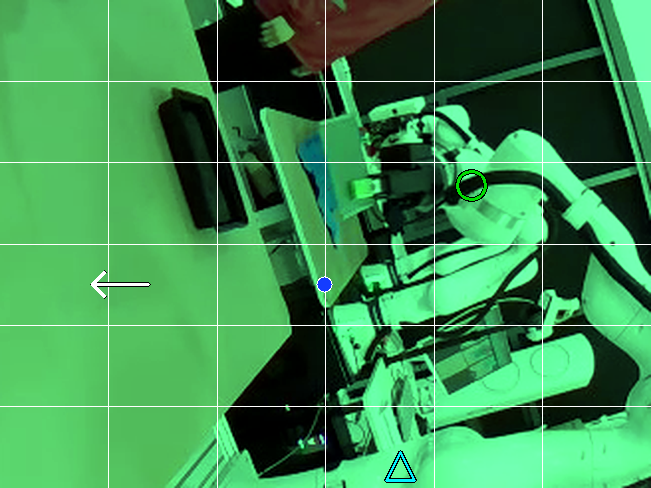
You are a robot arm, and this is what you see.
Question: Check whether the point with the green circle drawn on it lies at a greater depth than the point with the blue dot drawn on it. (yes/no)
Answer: No

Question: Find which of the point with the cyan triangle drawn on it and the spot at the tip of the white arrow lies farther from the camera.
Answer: The point with the cyan triangle drawn on it

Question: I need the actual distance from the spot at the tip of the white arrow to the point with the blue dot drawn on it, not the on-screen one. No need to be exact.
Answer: Roughly 1465mm

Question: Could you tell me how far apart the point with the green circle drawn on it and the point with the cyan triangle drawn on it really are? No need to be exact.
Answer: Roughly 420mm

